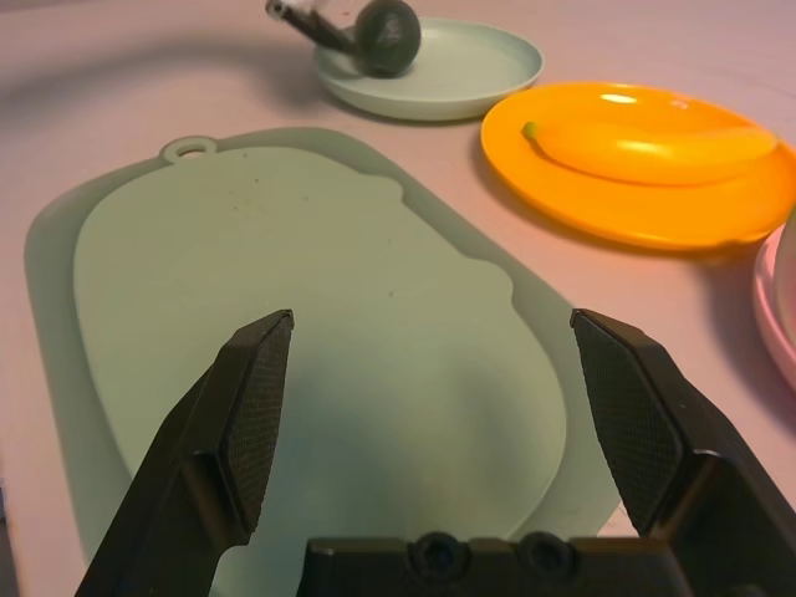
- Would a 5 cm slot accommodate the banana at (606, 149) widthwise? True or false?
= True
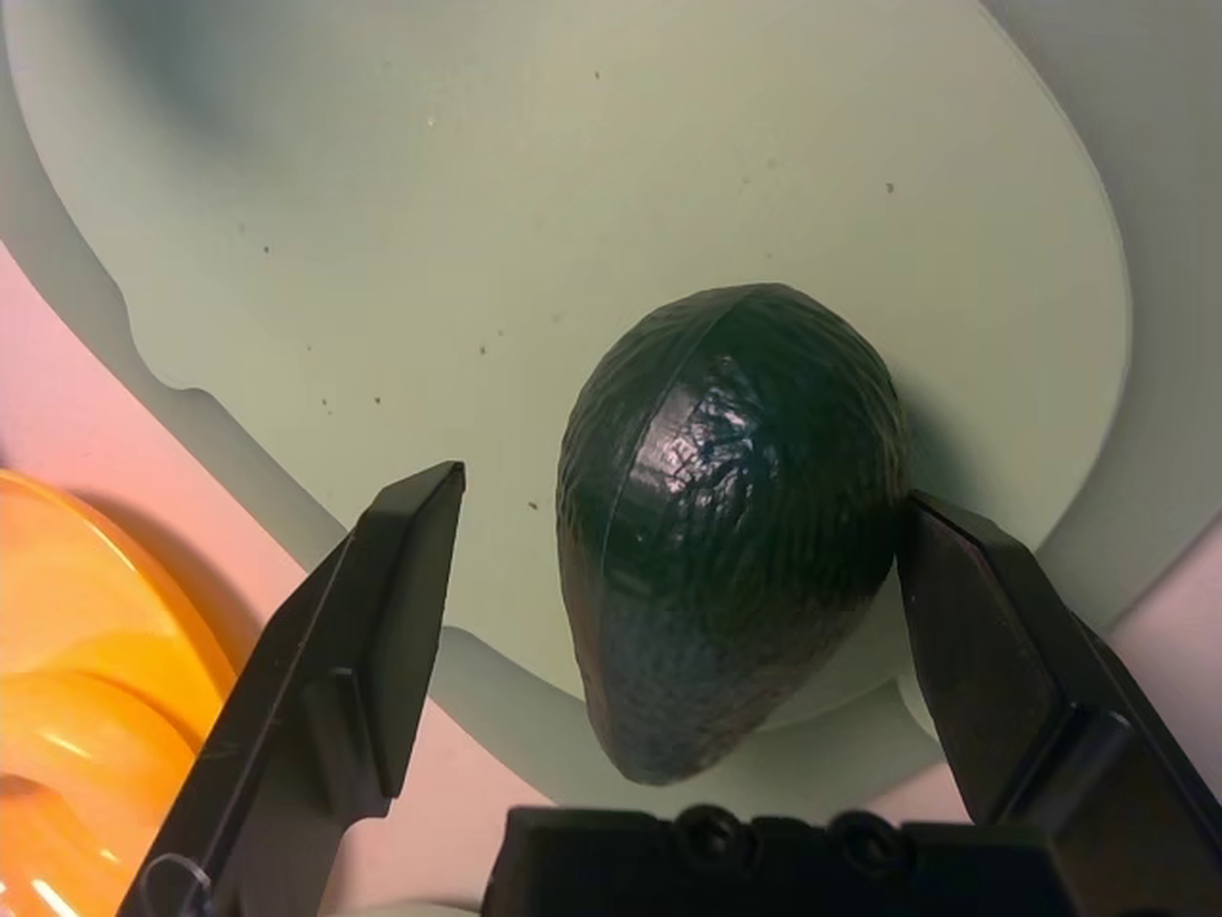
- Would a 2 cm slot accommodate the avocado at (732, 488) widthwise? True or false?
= False
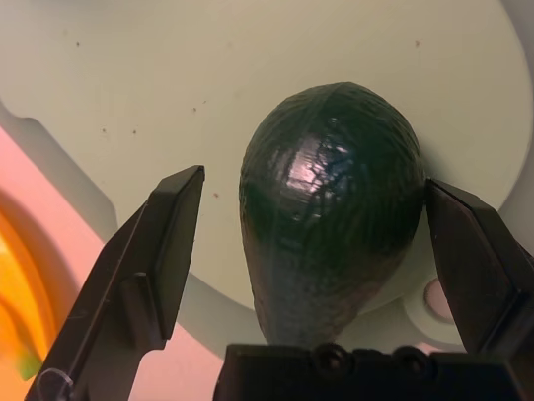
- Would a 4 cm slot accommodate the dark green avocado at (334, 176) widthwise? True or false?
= False
